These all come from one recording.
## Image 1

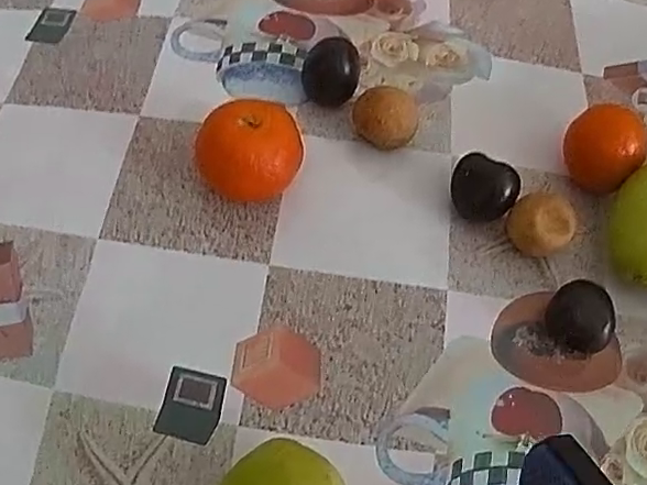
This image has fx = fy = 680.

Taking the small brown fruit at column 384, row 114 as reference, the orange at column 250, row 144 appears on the left side in the photo.
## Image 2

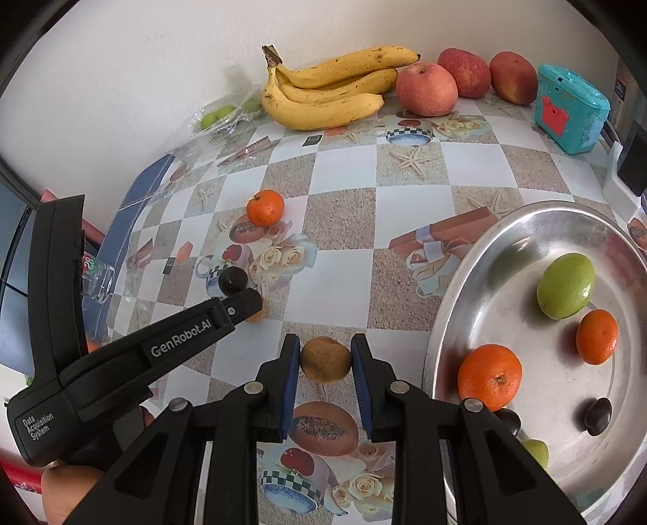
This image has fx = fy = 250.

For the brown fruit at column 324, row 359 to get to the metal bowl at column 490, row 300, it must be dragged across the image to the right.
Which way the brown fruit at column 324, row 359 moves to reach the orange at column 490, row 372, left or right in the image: right.
